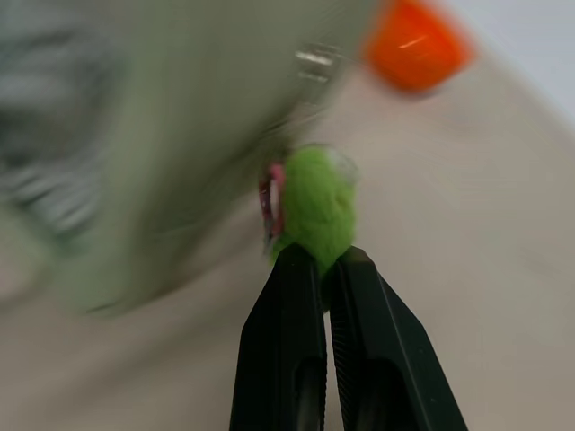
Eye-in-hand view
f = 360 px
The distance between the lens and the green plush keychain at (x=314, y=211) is 8 cm.
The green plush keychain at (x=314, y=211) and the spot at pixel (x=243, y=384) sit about 4 cm from each other.
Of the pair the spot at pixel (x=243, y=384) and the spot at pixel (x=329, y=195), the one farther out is the spot at pixel (x=329, y=195).
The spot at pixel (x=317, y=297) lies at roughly 7 cm from the camera.
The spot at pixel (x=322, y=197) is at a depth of 8 cm.
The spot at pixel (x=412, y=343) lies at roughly 6 cm from the camera.
